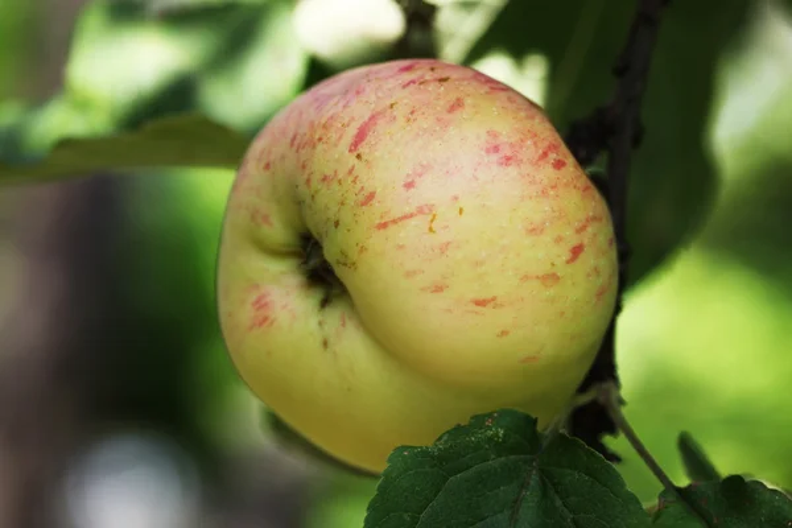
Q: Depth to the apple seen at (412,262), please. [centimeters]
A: 26.7 centimeters
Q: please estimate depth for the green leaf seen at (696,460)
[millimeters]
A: 326 millimeters
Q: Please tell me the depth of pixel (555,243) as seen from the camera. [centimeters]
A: 27.1 centimeters
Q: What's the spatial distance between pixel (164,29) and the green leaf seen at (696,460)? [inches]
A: 6.3 inches
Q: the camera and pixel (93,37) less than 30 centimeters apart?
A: No
